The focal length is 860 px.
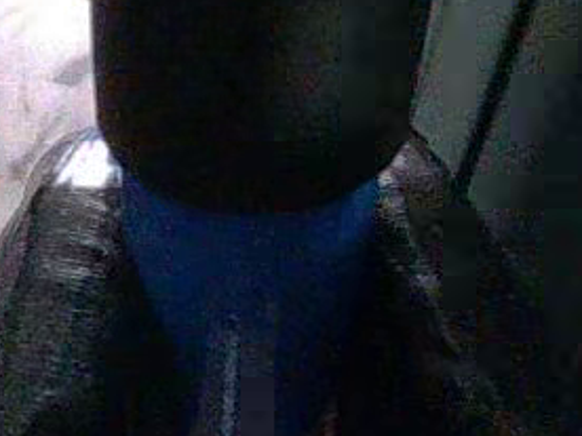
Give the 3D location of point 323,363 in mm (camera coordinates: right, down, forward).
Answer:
(2, 12, 77)

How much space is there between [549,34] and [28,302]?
675mm

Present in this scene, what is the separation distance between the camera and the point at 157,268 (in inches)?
2.68

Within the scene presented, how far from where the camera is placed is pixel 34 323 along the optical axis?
6.2 centimetres

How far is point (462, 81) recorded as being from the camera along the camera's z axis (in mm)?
726

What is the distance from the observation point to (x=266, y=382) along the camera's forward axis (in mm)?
74

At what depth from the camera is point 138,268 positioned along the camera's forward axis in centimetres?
6.9

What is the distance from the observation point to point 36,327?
0.062 m

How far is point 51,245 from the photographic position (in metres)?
0.067

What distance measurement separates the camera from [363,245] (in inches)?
2.83

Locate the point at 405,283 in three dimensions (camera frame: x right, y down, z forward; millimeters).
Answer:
(8, 5, 69)

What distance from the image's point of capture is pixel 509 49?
0.708 m

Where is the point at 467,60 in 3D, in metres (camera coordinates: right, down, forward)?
(0.140, -0.128, 0.711)
